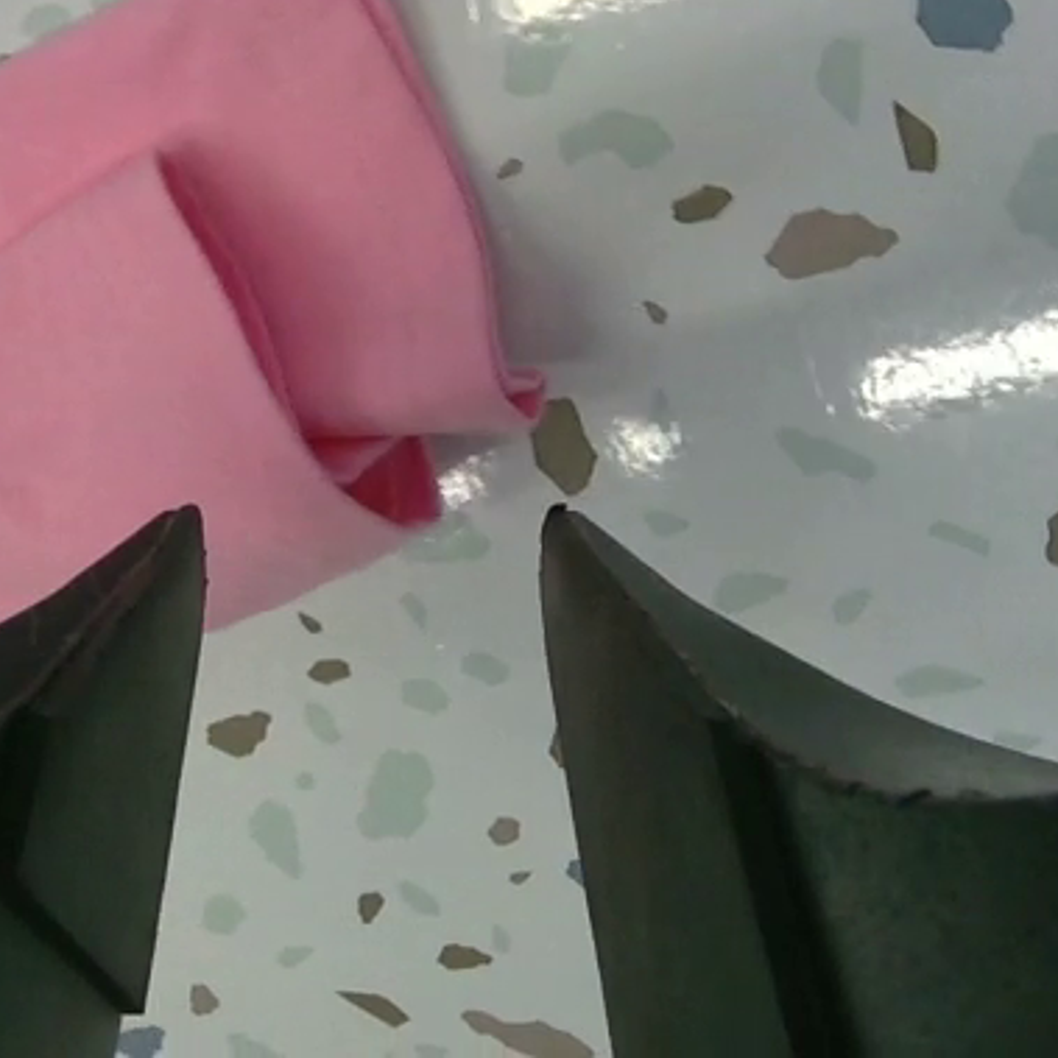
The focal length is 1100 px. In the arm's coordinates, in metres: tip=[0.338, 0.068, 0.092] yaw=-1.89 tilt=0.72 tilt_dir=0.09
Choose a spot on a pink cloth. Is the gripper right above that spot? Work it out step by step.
Pink cloth: pixel (154, 269)
Spot straight below the gripper: (469, 440)
Error right in the image ≈ -0.059 m
Error up in the image ≈ 0.030 m
Image right, in the arm's axes = (cos(yaw), sin(yaw)) = (cos(-1.89), sin(-1.89)) = (-0.314, -0.949)
Image up, in the arm's axes = (-sin(yaw), cos(yaw)) = (0.949, -0.314)
Move = error right × image right + error up × image up = -0.059 × (-0.314, -0.949) + 0.030 × (0.949, -0.314) = (0.047, 0.047) m
New position = tip + move = (0.338, 0.068) + (0.047, 0.047) = (0.385, 0.115) m
Distance to move = √(0.047² + 0.047²) = 0.066 m
Lined up (within 0.02 m)? 0.066 ≥ 0.02, so no
